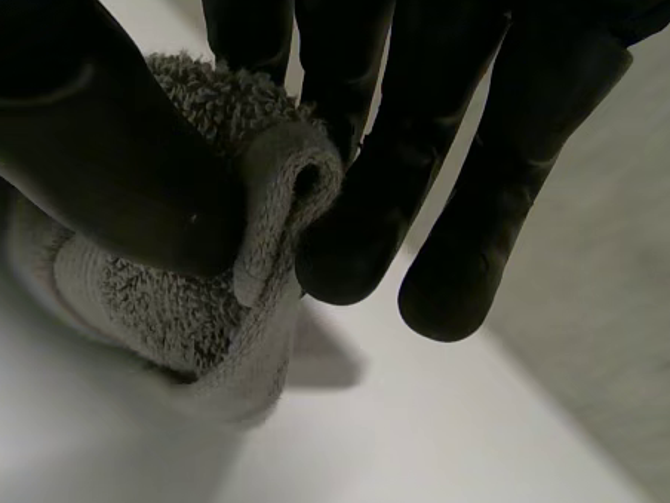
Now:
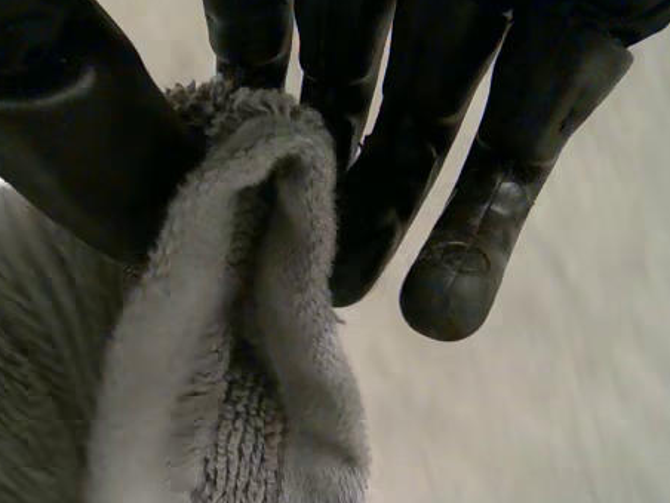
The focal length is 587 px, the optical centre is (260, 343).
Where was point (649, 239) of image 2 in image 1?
out of view
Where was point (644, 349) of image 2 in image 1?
out of view
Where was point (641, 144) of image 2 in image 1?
out of view
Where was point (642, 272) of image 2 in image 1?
out of view
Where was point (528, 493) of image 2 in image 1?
out of view
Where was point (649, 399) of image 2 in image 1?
out of view
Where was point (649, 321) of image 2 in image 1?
out of view
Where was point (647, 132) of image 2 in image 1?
out of view
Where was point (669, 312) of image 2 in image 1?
out of view
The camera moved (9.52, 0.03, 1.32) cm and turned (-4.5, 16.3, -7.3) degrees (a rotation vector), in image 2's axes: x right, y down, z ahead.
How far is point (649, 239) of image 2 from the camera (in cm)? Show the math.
Same point in image 1: out of view, so can't triangulate
Estimated depth: about 51.3 cm
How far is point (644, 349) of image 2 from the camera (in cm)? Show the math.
Same point in image 1: out of view, so can't triangulate
Estimated depth: about 53.2 cm
